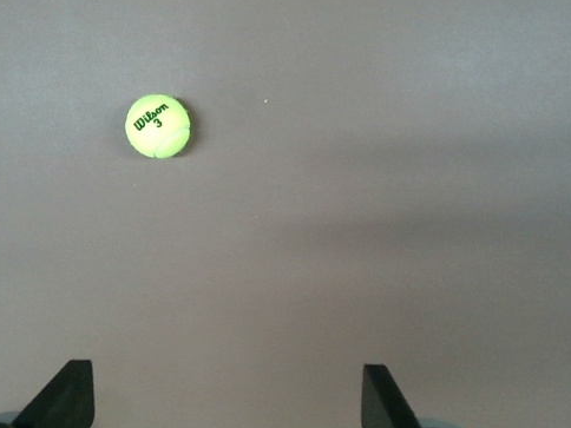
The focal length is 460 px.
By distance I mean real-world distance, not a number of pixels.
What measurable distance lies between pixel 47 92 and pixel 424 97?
0.434 meters

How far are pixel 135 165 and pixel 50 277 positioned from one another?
0.181 metres

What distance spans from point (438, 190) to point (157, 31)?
378 mm

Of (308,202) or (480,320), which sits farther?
(480,320)

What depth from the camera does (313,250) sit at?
22.48 inches

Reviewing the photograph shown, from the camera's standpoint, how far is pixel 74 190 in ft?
1.744

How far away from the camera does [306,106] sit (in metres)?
0.533

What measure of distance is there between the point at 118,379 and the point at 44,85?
14.91 inches

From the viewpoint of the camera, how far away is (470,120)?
1.814 ft

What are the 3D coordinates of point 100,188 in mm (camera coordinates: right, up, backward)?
(-221, 31, -533)

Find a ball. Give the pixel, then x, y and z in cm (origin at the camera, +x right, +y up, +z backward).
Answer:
[158, 126], at (-13.1, 9.0, -46.4)

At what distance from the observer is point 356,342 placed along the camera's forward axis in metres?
0.602

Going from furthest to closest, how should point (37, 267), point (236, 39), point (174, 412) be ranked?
1. point (174, 412)
2. point (37, 267)
3. point (236, 39)

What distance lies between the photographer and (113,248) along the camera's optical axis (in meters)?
0.550

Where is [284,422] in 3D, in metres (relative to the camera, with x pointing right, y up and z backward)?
(-0.001, -0.285, -0.620)

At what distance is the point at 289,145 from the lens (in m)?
0.541

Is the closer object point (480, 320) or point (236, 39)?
point (236, 39)

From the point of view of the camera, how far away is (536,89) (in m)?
0.551
